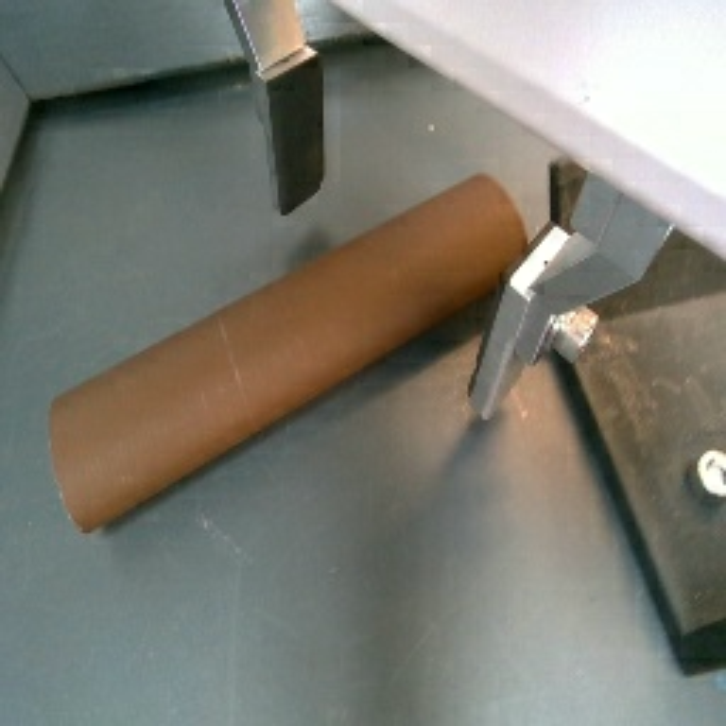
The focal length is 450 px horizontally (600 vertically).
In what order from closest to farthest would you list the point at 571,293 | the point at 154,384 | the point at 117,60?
the point at 571,293 → the point at 154,384 → the point at 117,60

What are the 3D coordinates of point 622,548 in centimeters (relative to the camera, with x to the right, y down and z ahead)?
(7.4, 3.8, 12.2)

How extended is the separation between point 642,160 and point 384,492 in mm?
92

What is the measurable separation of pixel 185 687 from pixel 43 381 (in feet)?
0.318

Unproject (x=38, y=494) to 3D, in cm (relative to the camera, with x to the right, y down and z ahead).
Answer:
(-9.8, 3.0, 13.6)

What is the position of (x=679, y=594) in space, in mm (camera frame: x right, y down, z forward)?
(81, 43, 110)

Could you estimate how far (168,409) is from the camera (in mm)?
120

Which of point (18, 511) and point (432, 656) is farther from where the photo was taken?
point (18, 511)

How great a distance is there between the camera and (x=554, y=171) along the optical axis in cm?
13.7

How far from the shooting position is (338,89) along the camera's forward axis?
22.2 cm

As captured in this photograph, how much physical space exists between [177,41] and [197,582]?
19.6cm

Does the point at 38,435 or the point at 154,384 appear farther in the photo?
the point at 38,435

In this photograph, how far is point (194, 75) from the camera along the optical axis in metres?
0.224

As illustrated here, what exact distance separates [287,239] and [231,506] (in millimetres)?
84

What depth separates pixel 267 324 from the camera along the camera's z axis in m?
0.130

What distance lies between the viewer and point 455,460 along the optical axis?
135mm

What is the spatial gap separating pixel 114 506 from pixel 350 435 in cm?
6.8

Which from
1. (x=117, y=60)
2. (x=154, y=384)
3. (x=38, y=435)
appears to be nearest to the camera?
(x=154, y=384)

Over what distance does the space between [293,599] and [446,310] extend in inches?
3.17

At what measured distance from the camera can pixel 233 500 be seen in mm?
133

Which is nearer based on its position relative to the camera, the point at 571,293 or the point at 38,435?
the point at 571,293

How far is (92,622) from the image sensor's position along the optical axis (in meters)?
0.120

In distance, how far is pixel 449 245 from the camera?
0.142m
